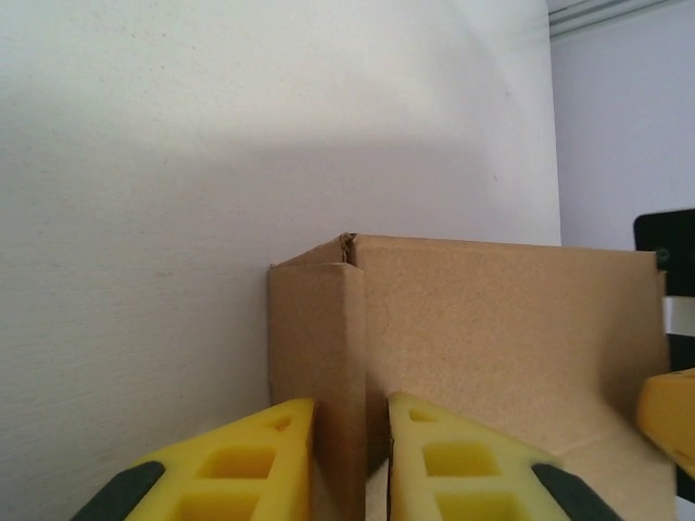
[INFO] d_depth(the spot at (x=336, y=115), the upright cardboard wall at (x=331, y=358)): 2.5 in
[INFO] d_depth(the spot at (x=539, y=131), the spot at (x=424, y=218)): 12.2 in
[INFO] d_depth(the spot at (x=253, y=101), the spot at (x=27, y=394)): 1.8 in
